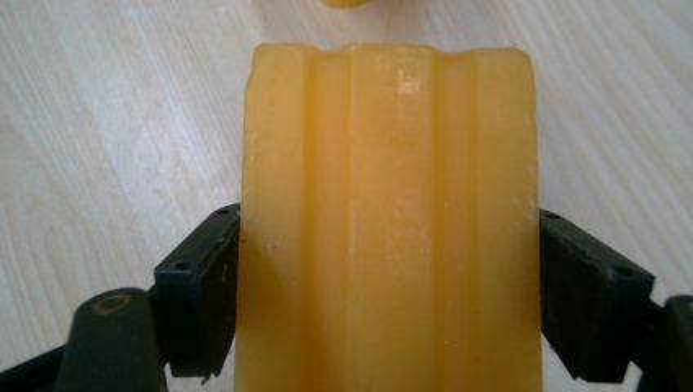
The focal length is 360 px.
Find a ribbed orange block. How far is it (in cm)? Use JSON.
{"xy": [393, 164], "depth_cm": 8.1}
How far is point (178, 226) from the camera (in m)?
0.15
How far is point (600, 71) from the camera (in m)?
0.16
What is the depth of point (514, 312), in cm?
7.9
